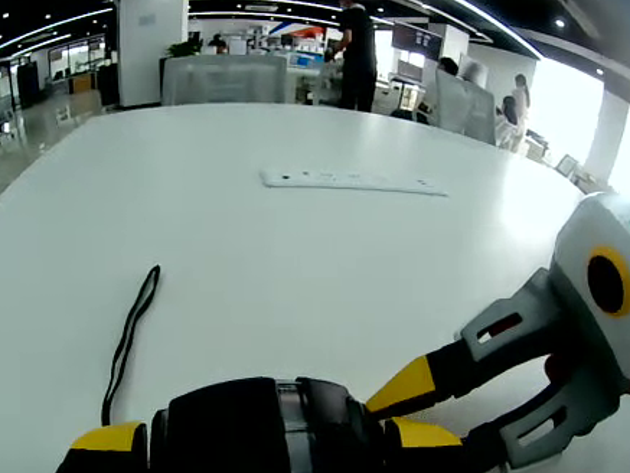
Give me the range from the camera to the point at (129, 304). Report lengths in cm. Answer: 19.3 centimetres.
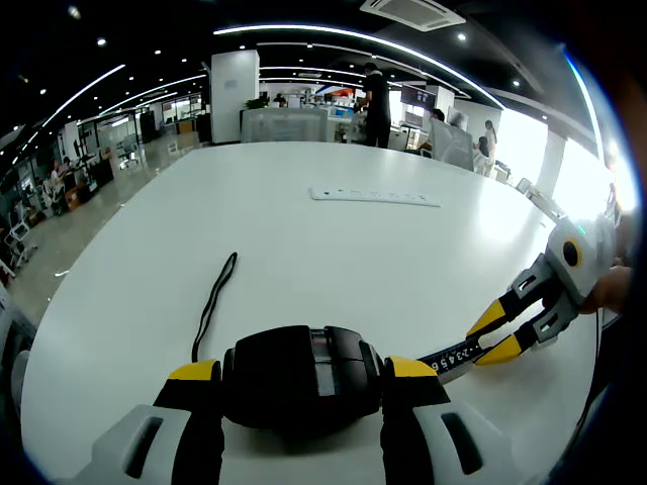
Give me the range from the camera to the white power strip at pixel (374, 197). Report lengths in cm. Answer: 39.5 centimetres.
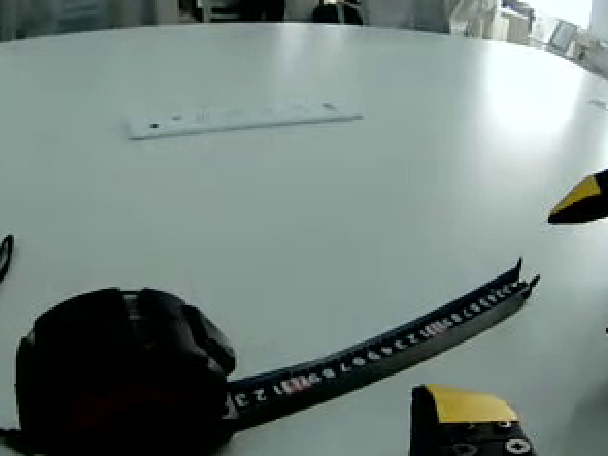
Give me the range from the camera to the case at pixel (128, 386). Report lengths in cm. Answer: 13.0 centimetres.
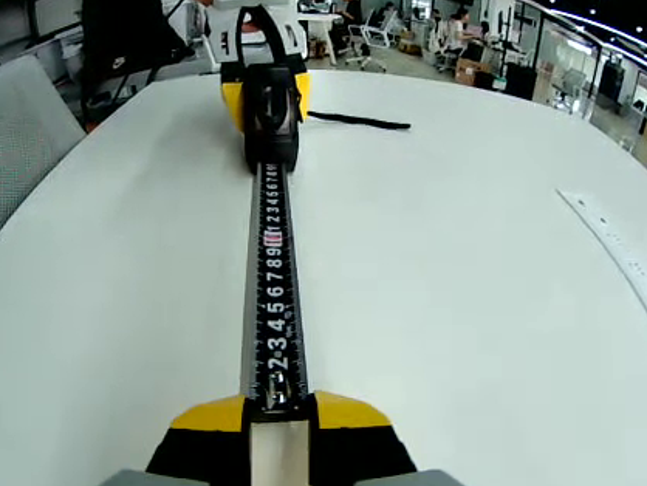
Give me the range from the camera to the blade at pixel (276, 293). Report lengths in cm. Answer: 16.0 centimetres.
